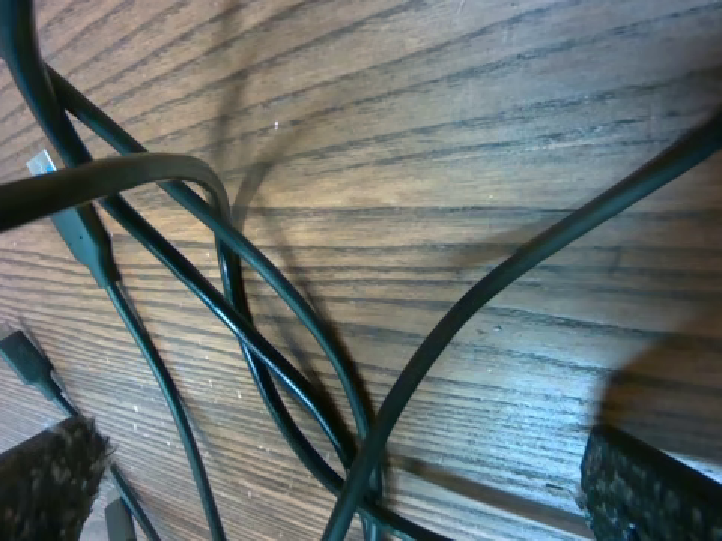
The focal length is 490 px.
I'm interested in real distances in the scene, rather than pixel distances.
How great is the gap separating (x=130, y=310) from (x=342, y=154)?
10.8cm

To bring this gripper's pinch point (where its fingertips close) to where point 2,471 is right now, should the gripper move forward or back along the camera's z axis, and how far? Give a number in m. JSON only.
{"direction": "back", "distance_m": 0.026}

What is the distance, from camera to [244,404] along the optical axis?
0.521 ft

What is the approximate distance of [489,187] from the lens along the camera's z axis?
9.7 centimetres

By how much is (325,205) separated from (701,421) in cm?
8.8

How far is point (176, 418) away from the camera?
0.18 m

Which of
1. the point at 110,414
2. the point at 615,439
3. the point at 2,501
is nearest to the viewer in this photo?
the point at 2,501

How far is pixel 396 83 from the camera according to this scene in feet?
0.33

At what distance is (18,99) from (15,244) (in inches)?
2.56

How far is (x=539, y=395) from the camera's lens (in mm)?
106

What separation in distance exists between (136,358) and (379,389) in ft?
0.34

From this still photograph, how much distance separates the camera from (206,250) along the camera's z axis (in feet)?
0.47

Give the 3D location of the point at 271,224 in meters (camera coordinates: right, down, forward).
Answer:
(-0.024, -0.012, 0.128)

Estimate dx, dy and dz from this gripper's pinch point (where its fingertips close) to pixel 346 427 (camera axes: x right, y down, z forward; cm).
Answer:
(-0.2, 1.0, 4.4)

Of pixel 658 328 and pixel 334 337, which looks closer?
pixel 658 328

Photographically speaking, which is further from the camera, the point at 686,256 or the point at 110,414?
the point at 110,414

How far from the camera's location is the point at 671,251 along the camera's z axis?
8.6 centimetres

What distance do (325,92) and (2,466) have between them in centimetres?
9.1

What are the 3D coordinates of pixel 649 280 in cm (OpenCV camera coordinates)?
(5.2, 0.2, 8.9)

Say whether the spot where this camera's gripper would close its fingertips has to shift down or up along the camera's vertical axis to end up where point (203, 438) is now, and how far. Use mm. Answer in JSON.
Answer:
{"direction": "down", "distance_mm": 27}

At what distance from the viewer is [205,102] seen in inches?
4.96

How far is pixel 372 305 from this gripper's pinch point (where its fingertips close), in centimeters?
3.7

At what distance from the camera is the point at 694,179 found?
0.08m

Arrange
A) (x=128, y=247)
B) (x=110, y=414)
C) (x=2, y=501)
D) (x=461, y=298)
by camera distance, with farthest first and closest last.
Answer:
(x=110, y=414) > (x=128, y=247) > (x=461, y=298) > (x=2, y=501)

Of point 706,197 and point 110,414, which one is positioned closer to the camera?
point 706,197

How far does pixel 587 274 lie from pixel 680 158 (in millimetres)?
25

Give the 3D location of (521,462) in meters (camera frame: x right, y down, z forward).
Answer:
(0.037, 0.045, 0.114)
